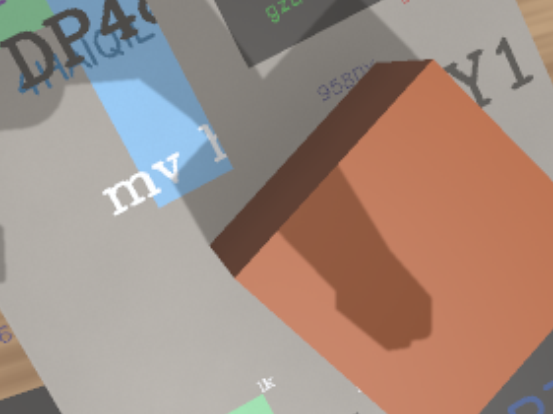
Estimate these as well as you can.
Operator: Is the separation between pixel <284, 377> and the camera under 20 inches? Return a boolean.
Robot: True
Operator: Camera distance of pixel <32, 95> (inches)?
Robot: 10 inches
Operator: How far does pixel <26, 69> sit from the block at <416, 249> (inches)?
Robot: 4 inches
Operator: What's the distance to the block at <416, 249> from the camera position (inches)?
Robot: 9 inches
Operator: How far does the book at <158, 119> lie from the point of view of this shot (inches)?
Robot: 10 inches
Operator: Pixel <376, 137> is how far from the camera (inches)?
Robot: 9 inches
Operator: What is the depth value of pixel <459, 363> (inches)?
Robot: 9 inches
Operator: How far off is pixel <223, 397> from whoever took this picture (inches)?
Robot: 11 inches
